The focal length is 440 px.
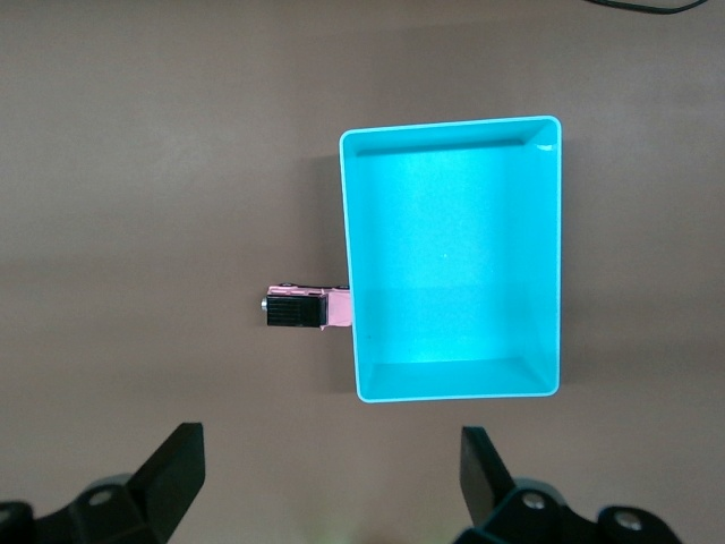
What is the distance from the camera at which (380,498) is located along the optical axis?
0.68 metres

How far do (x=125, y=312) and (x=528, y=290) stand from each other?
1.910ft

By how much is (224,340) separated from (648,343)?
1.998 ft

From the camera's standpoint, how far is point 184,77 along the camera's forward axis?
0.59 metres

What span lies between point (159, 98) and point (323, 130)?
231 mm

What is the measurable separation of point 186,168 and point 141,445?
437 mm

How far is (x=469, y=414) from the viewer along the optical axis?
0.65 metres

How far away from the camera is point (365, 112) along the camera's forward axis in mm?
585

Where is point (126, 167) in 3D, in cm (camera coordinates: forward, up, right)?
(61.5, 15.1, -33.7)

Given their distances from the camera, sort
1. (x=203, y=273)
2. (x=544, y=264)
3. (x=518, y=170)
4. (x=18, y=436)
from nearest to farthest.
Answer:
1. (x=544, y=264)
2. (x=518, y=170)
3. (x=203, y=273)
4. (x=18, y=436)

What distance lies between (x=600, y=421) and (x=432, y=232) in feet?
1.22

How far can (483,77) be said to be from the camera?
22.43 inches

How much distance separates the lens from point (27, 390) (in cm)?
68.0

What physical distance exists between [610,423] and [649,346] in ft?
0.41

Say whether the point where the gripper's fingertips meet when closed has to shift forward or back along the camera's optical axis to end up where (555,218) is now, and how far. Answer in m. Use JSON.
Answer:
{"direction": "forward", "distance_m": 0.339}

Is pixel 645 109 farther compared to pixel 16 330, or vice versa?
pixel 16 330

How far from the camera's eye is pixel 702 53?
0.55 meters

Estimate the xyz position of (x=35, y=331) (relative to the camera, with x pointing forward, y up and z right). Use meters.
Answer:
(0.663, -0.088, -0.503)

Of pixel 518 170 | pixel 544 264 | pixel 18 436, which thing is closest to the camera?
pixel 544 264

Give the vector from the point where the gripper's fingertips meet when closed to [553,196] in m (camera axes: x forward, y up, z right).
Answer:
(0.344, 0.149, 0.230)

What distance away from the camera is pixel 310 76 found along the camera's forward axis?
581 mm

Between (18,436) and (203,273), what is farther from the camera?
(18,436)

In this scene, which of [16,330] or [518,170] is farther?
[16,330]

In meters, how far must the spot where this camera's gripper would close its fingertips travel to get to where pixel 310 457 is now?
0.56

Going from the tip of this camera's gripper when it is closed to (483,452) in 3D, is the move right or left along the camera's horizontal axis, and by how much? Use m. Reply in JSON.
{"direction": "right", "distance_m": 0.045}

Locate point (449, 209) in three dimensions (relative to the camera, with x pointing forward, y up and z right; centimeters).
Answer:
(60.0, 8.8, 11.5)

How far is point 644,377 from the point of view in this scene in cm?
62.2
